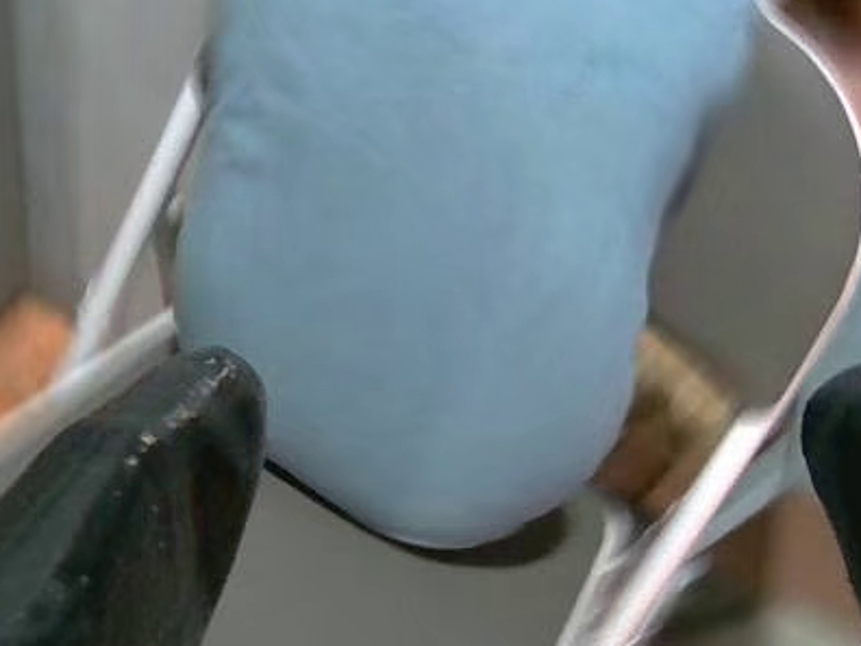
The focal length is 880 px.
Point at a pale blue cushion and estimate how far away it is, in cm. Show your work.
Position in the image: (455, 151)
Endpoints: (207, 125), (666, 200)
Size in pixels = √((666 - 207)² + (200 - 125)²) = 465 px
Real size ≈ 25.2 cm
Distance from the camera = focal length · real size / size in pixels = 880 · 25.2 / 465 = 47.7 cm
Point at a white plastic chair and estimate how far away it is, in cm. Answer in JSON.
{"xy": [718, 327], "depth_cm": 49.4}
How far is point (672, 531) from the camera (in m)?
0.522
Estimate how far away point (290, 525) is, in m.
0.552
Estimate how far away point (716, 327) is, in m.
0.494
